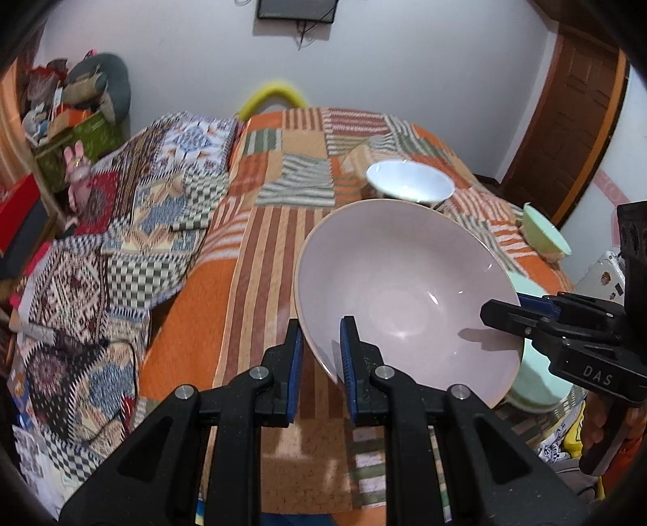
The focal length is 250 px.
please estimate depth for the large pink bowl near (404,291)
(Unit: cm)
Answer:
18.9
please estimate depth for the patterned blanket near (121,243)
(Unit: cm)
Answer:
37.4
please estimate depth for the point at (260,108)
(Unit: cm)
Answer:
120.3
